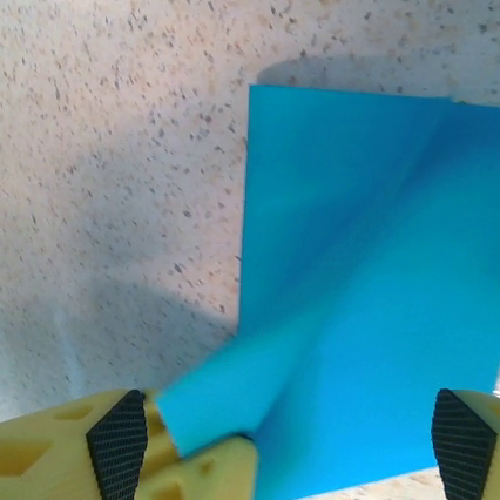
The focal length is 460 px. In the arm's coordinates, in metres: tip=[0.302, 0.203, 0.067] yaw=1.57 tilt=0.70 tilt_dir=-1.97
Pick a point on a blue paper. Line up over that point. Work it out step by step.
Blue paper: pixel (393, 213)
Spot straight below the gripper: (405, 325)
Offset right in the picture ~ -0.005 m
Offset up in the picture ~ 0.034 m
Picture right, in the arm's axes = (cos(yaw), sin(yaw)) = (cos(1.57), sin(1.57)) = (0.001, 1.000)
Picture up, in the arm's axes = (-sin(yaw), cos(yaw)) = (-1.000, 0.001)
Move = offset right * picture right + offset up * picture up = -0.005 * (0.001, 1.000) + 0.034 * (-1.000, 0.001) = (-0.034, -0.005) m
Goal = tip + move = (0.302, 0.203) + (-0.034, -0.005) = (0.268, 0.198) m
Distance to move = sqrt((-0.034)**2 + (-0.005)**2) = 0.034 m
Lined up before moving (within 0.02 m)? 0.034 >= 0.02, so no
